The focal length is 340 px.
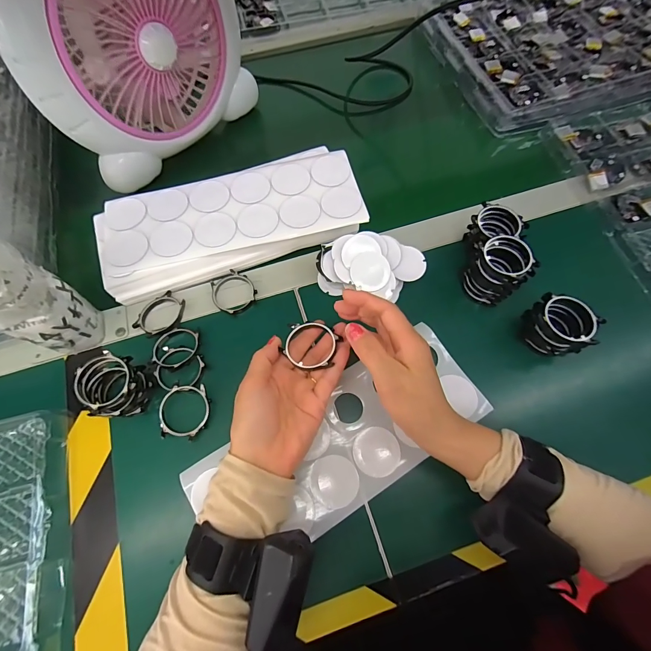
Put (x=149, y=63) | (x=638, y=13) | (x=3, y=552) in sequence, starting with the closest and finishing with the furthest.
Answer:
(x=3, y=552) < (x=149, y=63) < (x=638, y=13)

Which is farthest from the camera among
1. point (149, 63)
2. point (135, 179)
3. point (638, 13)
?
point (638, 13)

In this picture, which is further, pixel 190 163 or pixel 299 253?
pixel 190 163

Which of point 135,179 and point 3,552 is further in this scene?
point 135,179

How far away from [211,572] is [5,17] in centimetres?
48.2

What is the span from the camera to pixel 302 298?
14.98 inches

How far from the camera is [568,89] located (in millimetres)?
479

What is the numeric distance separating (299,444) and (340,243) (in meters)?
0.205

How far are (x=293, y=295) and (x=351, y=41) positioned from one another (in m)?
0.494

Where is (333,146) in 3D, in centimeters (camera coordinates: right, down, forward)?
(1.3, -28.9, 55.2)

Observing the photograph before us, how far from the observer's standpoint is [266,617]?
0.215 meters

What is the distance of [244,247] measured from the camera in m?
0.359

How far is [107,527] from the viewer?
1.030 ft

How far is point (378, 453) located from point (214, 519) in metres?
0.146

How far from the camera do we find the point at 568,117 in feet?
1.573

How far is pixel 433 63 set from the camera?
0.563 meters

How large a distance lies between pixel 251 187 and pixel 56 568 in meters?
0.390

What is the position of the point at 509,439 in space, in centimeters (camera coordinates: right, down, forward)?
(13.9, 8.7, 25.9)

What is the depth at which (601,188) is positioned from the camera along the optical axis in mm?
413

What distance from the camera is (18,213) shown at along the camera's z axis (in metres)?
0.362

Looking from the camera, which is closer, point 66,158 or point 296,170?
point 296,170

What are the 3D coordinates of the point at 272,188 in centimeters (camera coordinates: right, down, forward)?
(-6.0, -15.3, 38.3)

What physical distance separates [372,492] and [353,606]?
0.084 metres
